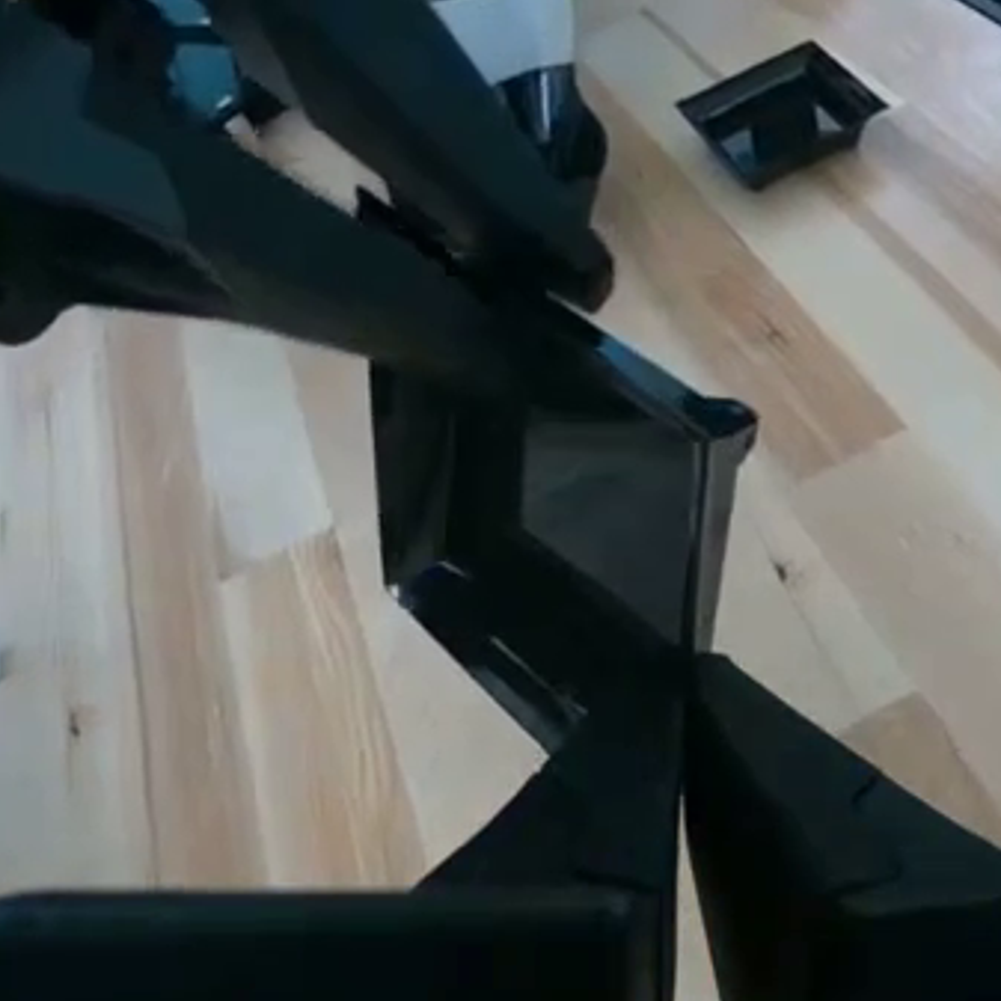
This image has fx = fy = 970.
[INFO] the square black mini plate near (x=782, y=114) width, estimated (meters): 0.06
[INFO] camera-to-square black mini plate near (x=782, y=114) distance (meters): 0.38
